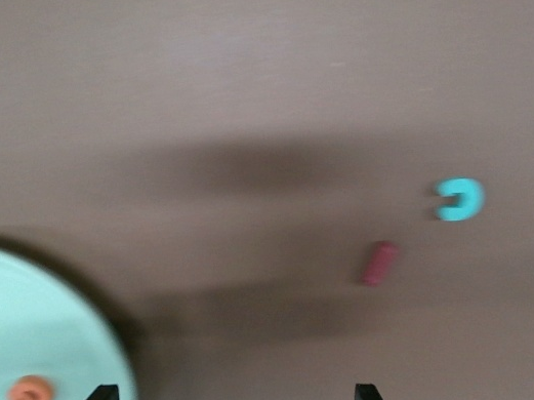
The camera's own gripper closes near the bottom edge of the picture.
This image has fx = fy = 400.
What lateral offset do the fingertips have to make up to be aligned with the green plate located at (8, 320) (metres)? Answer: 0.145 m left
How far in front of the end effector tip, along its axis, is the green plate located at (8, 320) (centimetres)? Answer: 7.6 cm
